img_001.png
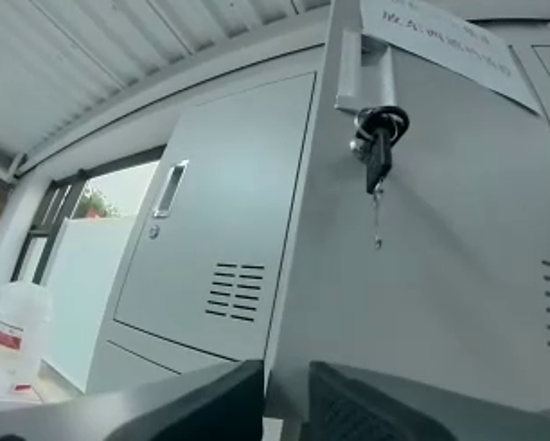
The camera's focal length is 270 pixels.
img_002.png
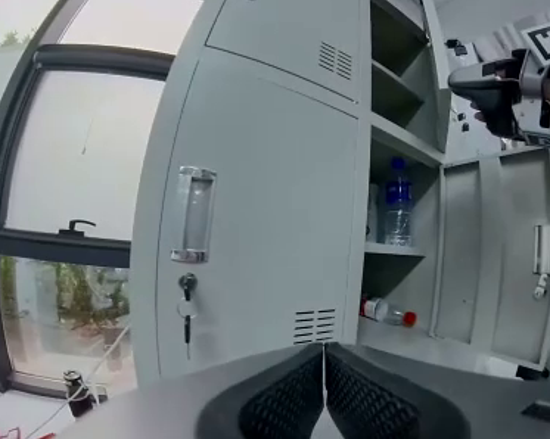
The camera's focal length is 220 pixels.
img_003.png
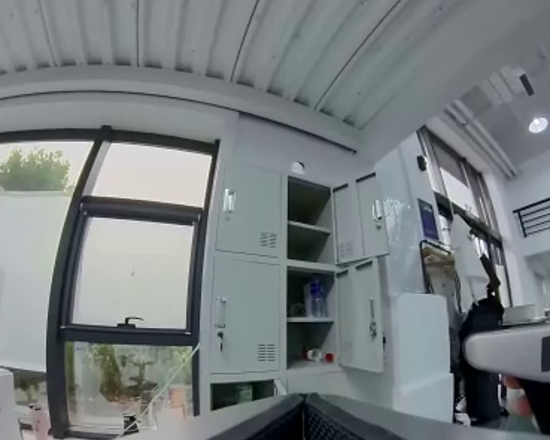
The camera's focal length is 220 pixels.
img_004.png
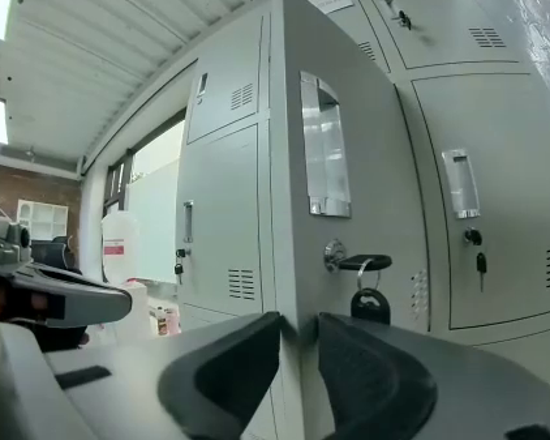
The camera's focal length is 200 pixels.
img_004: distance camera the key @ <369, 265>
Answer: roughly 11 centimeters
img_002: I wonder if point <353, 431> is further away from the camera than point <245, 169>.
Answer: no
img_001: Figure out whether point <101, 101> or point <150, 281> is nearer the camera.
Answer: point <150, 281>
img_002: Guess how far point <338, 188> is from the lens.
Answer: roughly 33 centimeters
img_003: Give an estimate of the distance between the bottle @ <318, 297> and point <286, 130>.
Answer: roughly 148 centimeters
